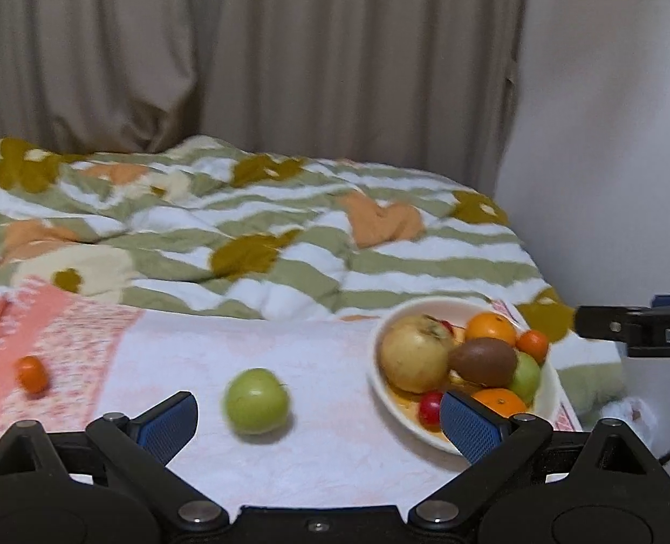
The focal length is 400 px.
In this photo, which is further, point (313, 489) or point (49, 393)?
point (49, 393)

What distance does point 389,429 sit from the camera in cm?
33.4

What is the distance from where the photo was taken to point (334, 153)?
4.799 ft

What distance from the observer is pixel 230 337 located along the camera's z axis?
1.329 ft

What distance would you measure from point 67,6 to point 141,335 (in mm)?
1280

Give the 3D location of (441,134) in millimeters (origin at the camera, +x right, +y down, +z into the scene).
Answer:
(409, -534, 1458)

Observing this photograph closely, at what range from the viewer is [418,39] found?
1.207m

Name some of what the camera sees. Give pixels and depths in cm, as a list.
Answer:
- pink-bordered towel [308, 354]: 39.6 cm
- white bowl [548, 397]: 34.4 cm
- small orange fruit [32, 374]: 29.3 cm
- loose green apple [257, 401]: 29.7 cm

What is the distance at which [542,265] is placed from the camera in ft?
3.686

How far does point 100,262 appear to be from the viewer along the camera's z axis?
2.370 feet

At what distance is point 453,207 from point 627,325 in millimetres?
984

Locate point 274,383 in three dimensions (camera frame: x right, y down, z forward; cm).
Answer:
(-4.8, 8.8, 30.9)

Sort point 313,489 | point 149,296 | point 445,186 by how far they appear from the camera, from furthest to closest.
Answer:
1. point 445,186
2. point 149,296
3. point 313,489

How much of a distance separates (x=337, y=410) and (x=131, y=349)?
0.217 meters

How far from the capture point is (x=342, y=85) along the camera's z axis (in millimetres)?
1303

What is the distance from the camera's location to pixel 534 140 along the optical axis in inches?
44.89

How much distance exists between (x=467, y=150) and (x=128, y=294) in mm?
1305

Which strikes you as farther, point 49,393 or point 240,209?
point 240,209
